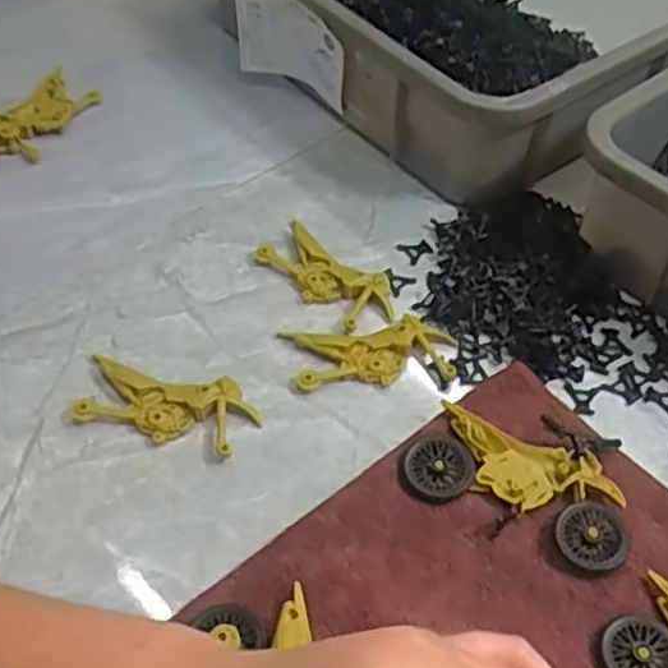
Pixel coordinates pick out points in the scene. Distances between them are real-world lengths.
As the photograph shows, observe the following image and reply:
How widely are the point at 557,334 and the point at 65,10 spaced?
1.989ft

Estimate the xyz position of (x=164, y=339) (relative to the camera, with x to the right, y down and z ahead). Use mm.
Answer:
(-103, 3, 511)

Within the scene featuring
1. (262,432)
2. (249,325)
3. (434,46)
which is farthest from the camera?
(434,46)

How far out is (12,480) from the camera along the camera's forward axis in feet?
1.460

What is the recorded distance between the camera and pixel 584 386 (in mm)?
496

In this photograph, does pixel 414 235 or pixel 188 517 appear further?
pixel 414 235

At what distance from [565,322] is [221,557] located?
259mm

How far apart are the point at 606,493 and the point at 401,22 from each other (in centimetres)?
47.7

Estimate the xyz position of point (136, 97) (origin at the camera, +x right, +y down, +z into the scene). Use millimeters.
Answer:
(-164, -196, 702)

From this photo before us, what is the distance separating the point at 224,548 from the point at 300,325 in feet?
0.516

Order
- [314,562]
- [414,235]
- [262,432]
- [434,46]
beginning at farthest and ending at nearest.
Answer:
[434,46] → [414,235] → [262,432] → [314,562]

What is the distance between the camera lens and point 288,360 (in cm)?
50.4

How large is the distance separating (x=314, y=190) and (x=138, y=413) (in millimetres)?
230

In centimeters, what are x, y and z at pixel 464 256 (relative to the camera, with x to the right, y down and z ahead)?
(8.7, -5.2, 55.3)

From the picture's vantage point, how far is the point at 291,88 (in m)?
0.683

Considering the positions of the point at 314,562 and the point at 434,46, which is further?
the point at 434,46

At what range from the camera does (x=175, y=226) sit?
580 mm

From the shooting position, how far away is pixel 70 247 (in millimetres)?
564

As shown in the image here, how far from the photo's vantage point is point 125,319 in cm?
52.3

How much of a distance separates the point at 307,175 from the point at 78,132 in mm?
182

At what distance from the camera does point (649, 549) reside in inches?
16.30

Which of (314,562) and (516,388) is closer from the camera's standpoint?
(314,562)

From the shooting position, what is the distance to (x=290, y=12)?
24.47 inches
